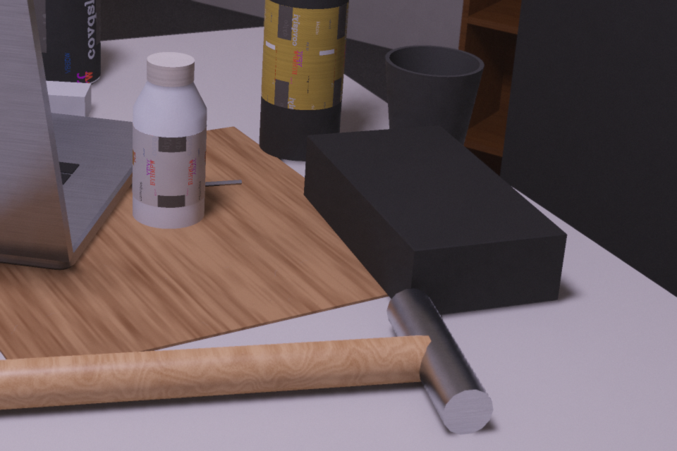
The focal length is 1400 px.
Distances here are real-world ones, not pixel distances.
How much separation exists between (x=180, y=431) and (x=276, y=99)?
371mm

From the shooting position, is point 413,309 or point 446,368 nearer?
point 446,368

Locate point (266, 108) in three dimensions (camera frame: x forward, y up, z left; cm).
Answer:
(102.4, 8.6, 5.2)

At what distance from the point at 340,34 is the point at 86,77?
0.811 ft

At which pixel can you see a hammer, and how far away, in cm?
(268, 369), 72.3 cm

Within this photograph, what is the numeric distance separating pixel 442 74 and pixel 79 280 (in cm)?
34.6

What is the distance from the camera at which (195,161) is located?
2.945 feet

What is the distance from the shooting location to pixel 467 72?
103.2 centimetres

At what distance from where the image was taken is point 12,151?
2.572ft

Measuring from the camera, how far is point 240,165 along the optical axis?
101.2cm

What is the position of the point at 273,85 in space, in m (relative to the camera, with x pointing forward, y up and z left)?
(1.011, 0.101, 0.047)

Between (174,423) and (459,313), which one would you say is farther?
(459,313)

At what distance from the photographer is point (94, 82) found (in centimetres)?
114.7

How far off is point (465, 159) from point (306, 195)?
11.5 cm

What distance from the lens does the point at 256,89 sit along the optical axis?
1.169 metres

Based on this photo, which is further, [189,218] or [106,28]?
[106,28]

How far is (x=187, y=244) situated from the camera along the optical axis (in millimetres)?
889

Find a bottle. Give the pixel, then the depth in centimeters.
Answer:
[169, 145], 88.3 centimeters

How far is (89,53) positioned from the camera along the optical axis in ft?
3.711
